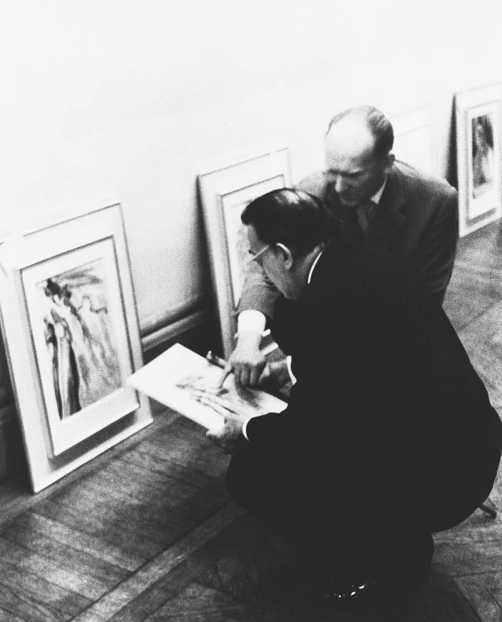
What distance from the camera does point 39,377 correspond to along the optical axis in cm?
286

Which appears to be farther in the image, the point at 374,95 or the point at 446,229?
the point at 374,95

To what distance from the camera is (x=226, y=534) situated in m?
2.69

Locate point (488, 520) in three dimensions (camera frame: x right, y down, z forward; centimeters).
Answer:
(77, 68, 270)

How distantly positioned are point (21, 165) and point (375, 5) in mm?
2315

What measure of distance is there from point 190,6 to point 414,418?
6.41 feet

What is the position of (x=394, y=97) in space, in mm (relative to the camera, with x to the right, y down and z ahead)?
(787, -1168, 4555)

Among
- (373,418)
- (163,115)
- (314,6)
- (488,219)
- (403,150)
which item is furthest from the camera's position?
(488,219)

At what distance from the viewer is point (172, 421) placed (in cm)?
337

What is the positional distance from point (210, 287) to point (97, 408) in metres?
0.83

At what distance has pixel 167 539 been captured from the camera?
267cm

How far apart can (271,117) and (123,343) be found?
1.28 meters

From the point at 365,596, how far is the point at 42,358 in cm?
132

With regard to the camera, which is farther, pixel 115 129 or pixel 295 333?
pixel 115 129

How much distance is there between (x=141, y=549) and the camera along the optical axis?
2625mm

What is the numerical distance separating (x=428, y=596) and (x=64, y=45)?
208cm

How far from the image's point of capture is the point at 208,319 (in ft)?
12.0

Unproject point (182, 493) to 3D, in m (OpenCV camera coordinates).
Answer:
(-0.24, 0.64, 2.90)

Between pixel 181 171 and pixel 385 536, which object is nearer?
pixel 385 536

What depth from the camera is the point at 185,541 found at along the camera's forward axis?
8.71 ft

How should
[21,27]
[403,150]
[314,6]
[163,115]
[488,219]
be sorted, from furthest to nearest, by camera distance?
[488,219], [403,150], [314,6], [163,115], [21,27]

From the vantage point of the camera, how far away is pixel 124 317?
3.16 meters

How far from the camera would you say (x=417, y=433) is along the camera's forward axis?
6.76 ft
